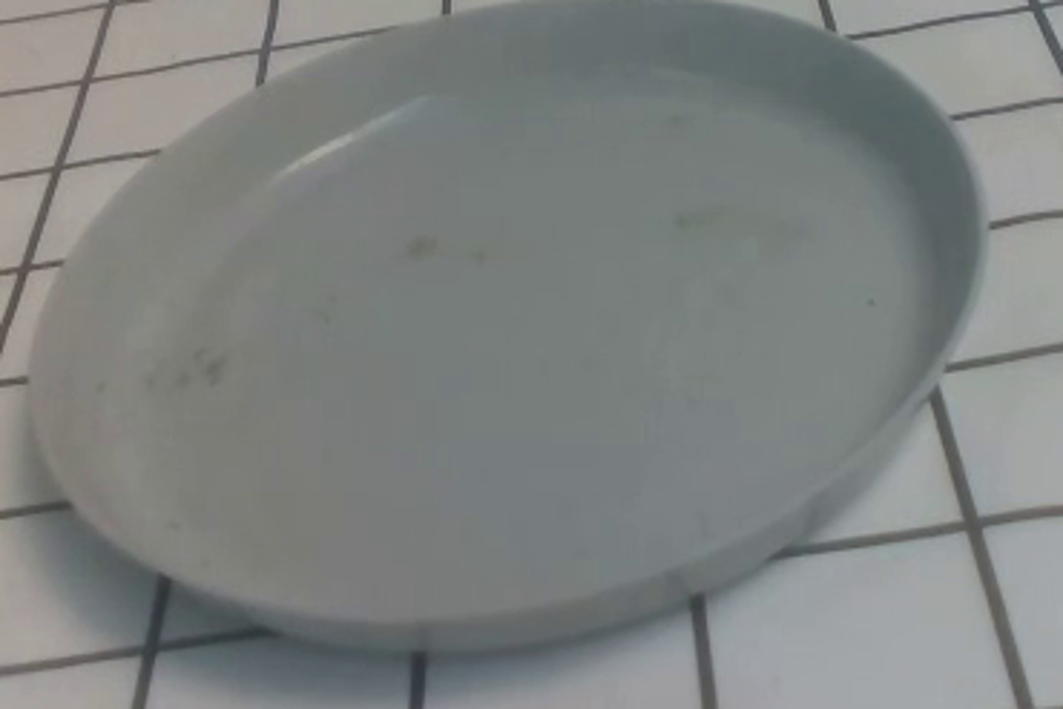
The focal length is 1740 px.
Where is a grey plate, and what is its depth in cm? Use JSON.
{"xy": [504, 294], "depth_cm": 36.5}
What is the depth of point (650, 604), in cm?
28.7
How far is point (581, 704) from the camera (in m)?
0.285
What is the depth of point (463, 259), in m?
0.376
